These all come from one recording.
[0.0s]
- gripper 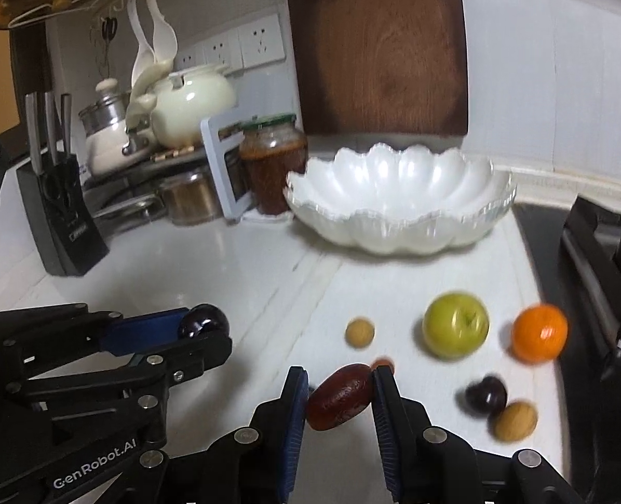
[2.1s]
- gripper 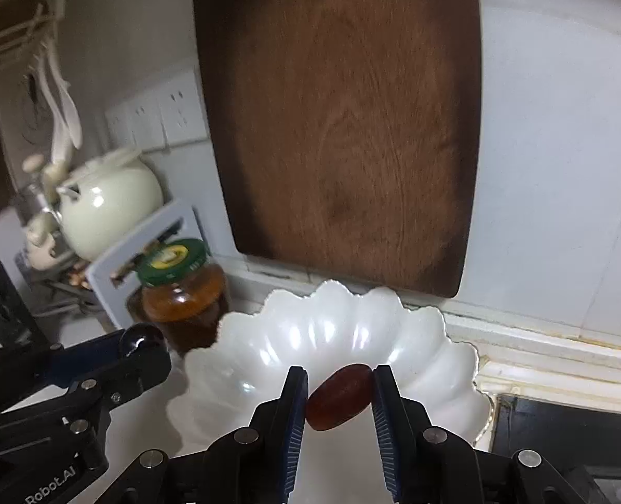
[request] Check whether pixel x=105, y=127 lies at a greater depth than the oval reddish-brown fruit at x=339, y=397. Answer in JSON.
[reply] {"estimate": true}
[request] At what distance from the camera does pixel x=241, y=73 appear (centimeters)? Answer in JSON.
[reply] {"estimate_cm": 26.8}
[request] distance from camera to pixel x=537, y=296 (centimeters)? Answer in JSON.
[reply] {"estimate_cm": 26.3}
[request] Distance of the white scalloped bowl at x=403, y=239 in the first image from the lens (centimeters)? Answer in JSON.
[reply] {"estimate_cm": 28.6}
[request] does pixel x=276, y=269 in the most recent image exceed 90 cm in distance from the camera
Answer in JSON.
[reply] {"estimate": false}
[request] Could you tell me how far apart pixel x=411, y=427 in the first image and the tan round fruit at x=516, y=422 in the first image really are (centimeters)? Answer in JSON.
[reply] {"estimate_cm": 11.5}
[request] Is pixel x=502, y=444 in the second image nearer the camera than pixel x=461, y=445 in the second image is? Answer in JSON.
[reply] {"estimate": false}
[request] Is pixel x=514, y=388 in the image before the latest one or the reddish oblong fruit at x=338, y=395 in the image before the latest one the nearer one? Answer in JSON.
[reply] {"estimate": "reddish oblong fruit at x=338, y=395 in the image before the latest one"}
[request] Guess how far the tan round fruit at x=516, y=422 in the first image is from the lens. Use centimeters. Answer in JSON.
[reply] {"estimate_cm": 13.3}
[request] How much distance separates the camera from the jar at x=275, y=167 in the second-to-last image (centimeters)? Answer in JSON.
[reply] {"estimate_cm": 43.7}
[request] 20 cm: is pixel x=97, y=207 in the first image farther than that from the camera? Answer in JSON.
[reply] {"estimate": true}
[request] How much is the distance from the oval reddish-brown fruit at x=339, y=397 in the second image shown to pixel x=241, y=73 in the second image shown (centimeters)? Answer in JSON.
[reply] {"estimate_cm": 28.6}
